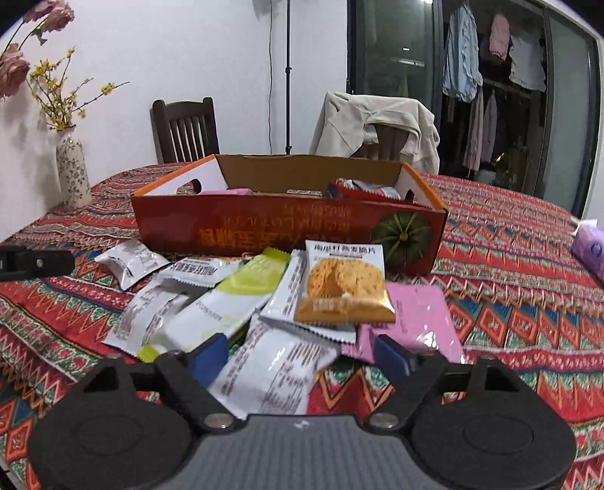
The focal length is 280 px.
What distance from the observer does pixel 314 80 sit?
156.8 cm

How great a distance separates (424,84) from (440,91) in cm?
13.8

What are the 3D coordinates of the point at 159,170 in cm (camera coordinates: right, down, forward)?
(-42.1, -30.2, 71.4)

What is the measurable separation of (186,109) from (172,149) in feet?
0.736

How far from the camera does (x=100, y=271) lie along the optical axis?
0.263 meters

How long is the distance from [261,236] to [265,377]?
0.151 metres

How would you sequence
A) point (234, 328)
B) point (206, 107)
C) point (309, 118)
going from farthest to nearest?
point (309, 118)
point (206, 107)
point (234, 328)

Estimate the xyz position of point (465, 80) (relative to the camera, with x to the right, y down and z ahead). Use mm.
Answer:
(1441, -1694, 1729)

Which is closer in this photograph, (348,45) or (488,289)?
(488,289)

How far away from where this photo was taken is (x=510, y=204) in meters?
0.506

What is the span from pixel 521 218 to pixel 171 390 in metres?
0.629

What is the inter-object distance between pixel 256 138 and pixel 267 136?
148 millimetres

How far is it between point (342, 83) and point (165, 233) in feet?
6.149

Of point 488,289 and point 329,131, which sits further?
point 329,131

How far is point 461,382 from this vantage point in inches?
3.16

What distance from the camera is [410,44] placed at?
1.446m

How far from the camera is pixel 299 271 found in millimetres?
217

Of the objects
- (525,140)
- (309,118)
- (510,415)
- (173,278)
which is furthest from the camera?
(525,140)

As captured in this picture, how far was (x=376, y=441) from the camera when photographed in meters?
0.049

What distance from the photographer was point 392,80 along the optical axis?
1.658 m

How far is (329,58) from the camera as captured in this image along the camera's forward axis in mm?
1490

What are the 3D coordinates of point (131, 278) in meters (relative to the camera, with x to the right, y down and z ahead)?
(-0.170, 0.006, 0.243)

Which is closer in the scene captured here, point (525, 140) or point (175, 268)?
point (175, 268)
